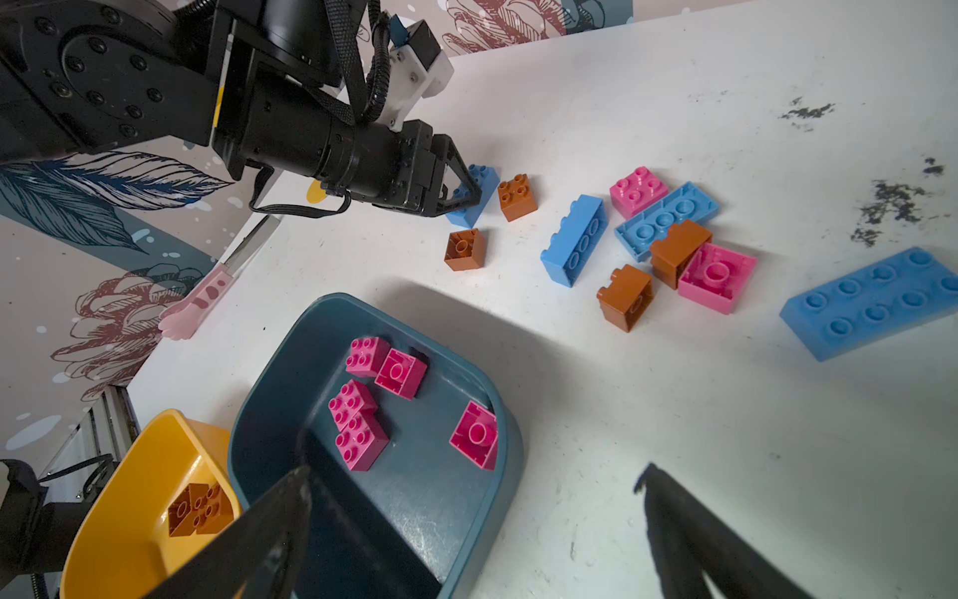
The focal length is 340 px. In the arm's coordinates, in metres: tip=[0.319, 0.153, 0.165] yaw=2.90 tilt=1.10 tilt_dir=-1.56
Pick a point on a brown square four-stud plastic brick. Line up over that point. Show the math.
Brown square four-stud plastic brick: at (626, 296)
Where the gripper would land: (583, 507)
Gap right in the picture ≈ 0.055 m
Gap up in the picture ≈ 0.109 m
Picture right, in the arm's axes = (cos(yaw), sin(yaw)) = (cos(2.90), sin(2.90)) = (-0.971, 0.239)
Picture up, in the arm's axes = (-sin(yaw), cos(yaw)) = (-0.239, -0.971)
Move = gap right · picture right + gap up · picture up = 0.055 · (-0.971, 0.239) + 0.109 · (-0.239, -0.971) = (-0.079, -0.093) m
Goal = tip + move = (0.319, 0.153) + (-0.079, -0.093) = (0.240, 0.060) m
Distance to move = √((-0.079)² + (-0.093)²) = 0.122 m
Lined up before moving (within 0.02 m)? 0.122 ≥ 0.02, so no
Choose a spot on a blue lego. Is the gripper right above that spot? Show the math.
Blue lego: at (843, 310)
Where the gripper would land: (583, 507)
Gap right in the picture ≈ 0.156 m
Gap up in the picture ≈ 0.079 m
Picture right, in the arm's axes = (cos(yaw), sin(yaw)) = (cos(2.90), sin(2.90)) = (-0.971, 0.239)
Picture up, in the arm's axes = (-sin(yaw), cos(yaw)) = (-0.239, -0.971)
Move = gap right · picture right + gap up · picture up = 0.156 · (-0.971, 0.239) + 0.079 · (-0.239, -0.971) = (-0.170, -0.039) m
Goal = tip + move = (0.319, 0.153) + (-0.170, -0.039) = (0.149, 0.114) m
Distance to move = √((-0.170)² + (-0.039)²) = 0.174 m
Lined up (within 0.02 m)? 0.174 ≥ 0.02, so no
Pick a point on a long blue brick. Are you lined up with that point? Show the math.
Long blue brick: at (686, 204)
Where the gripper would land: (583, 507)
Gap right in the picture ≈ 0.113 m
Gap up in the picture ≈ 0.180 m
Picture right, in the arm's axes = (cos(yaw), sin(yaw)) = (cos(2.90), sin(2.90)) = (-0.971, 0.239)
Picture up, in the arm's axes = (-sin(yaw), cos(yaw)) = (-0.239, -0.971)
Move = gap right · picture right + gap up · picture up = 0.113 · (-0.971, 0.239) + 0.180 · (-0.239, -0.971) = (-0.153, -0.148) m
Goal = tip + move = (0.319, 0.153) + (-0.153, -0.148) = (0.166, 0.005) m
Distance to move = √((-0.153)² + (-0.148)²) = 0.213 m
Lined up (within 0.02 m)? 0.213 ≥ 0.02, so no
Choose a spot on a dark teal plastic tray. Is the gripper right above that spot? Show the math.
Dark teal plastic tray: at (407, 520)
Where the gripper would land: (583, 507)
Gap right in the picture ≈ -0.132 m
Gap up in the picture ≈ -0.005 m
Picture right, in the arm's axes = (cos(yaw), sin(yaw)) = (cos(2.90), sin(2.90)) = (-0.971, 0.239)
Picture up, in the arm's axes = (-sin(yaw), cos(yaw)) = (-0.239, -0.971)
Move = gap right · picture right + gap up · picture up = -0.132 · (-0.971, 0.239) + (-0.005) · (-0.239, -0.971) = (0.129, -0.027) m
Goal = tip + move = (0.319, 0.153) + (0.129, -0.027) = (0.448, 0.126) m
Distance to move = √(0.129² + (-0.027)²) = 0.132 m
Lined up (within 0.02 m)? 0.132 ≥ 0.02, so no
